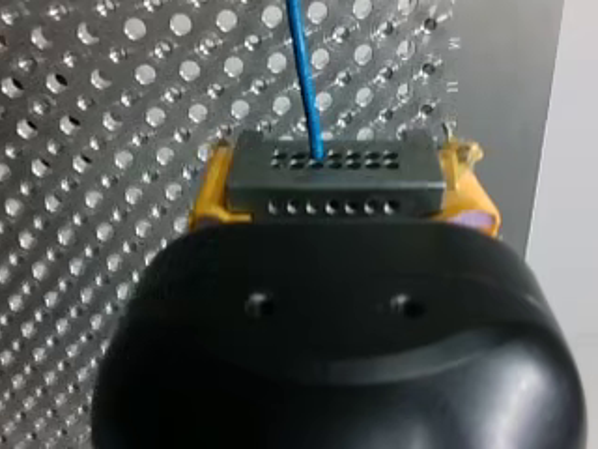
Q1. The spot at (x=290, y=120) is how far from the camera in cm? Format: JSON
A1. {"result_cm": 27.8}

Q2. I'd like to know the distance between the spot at (x=240, y=96) and the spot at (x=290, y=120). Use cm. Format: JSON
A2. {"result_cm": 2.7}

Q3. Give the depth of the spot at (x=49, y=75) relative to the camera. Use cm. Format: JSON
A3. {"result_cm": 25.9}

Q4. Please identify which of the spot at (x=114, y=176) and the spot at (x=64, y=21) is nearest the camera. Format: JSON
A4. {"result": "spot at (x=64, y=21)"}

